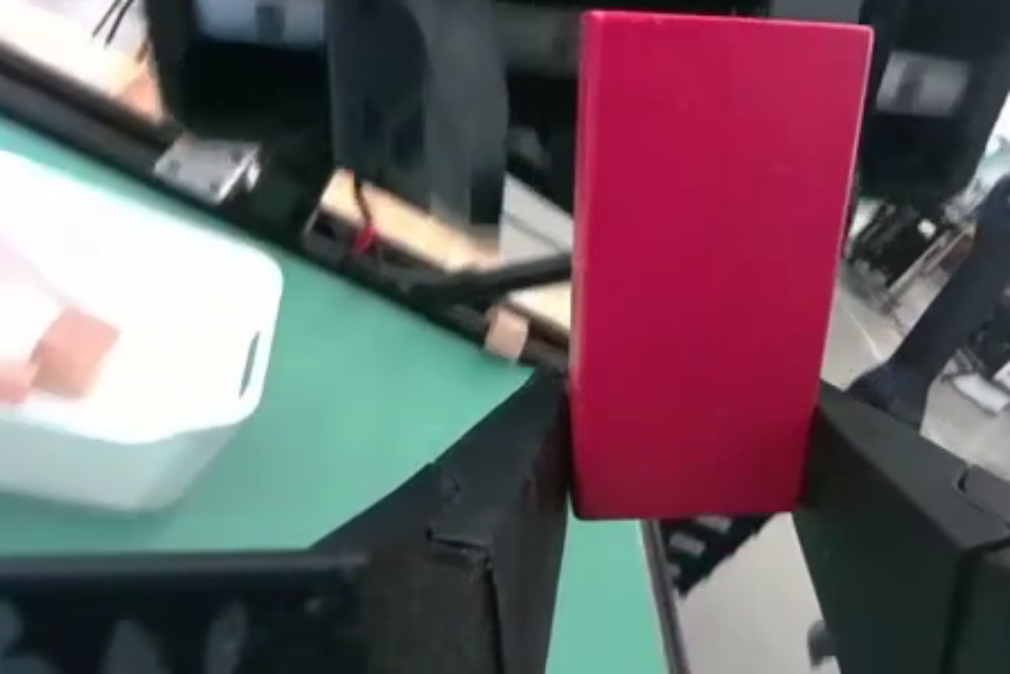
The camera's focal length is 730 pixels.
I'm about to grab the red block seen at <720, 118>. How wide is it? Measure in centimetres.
3 cm
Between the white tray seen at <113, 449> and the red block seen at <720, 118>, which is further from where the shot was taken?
the white tray
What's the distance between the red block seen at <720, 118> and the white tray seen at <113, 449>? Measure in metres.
0.35 m
